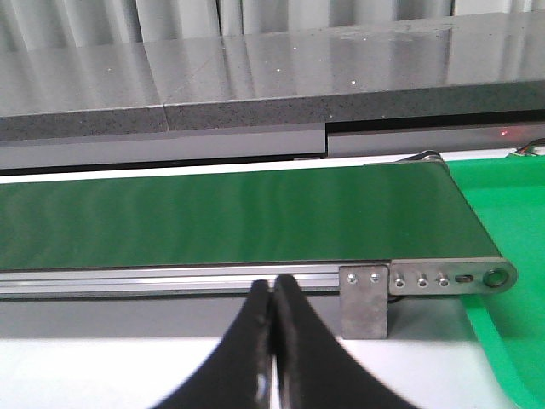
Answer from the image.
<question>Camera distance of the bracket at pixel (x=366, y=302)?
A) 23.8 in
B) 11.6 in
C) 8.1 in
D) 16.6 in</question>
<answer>B</answer>
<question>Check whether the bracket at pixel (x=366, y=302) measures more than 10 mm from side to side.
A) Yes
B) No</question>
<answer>A</answer>
